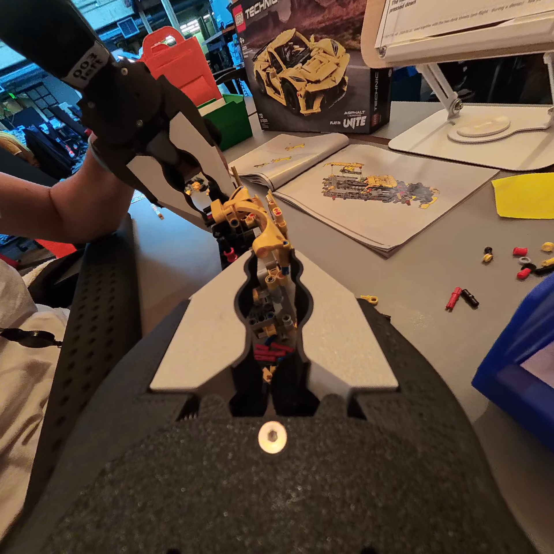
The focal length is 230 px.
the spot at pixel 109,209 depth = 41.0 cm
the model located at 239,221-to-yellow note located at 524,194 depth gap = 7.0 cm
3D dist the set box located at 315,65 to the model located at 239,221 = 49.0 cm
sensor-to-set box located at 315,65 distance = 47.0 cm
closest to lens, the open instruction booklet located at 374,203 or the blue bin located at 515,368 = the blue bin
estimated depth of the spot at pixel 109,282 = 36.4 cm
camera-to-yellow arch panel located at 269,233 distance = 13.9 cm
